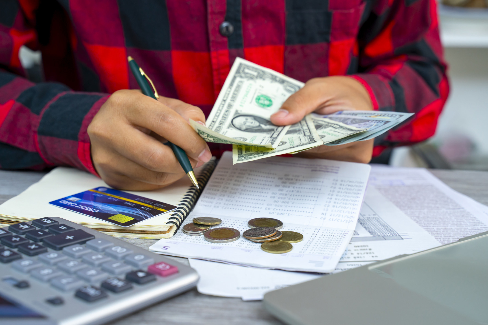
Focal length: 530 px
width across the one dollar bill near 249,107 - 6.6cm.
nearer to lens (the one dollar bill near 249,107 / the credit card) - The credit card.
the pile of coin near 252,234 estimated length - 7.2cm.
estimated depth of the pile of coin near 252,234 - 31.4cm.
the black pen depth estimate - 39.1cm.
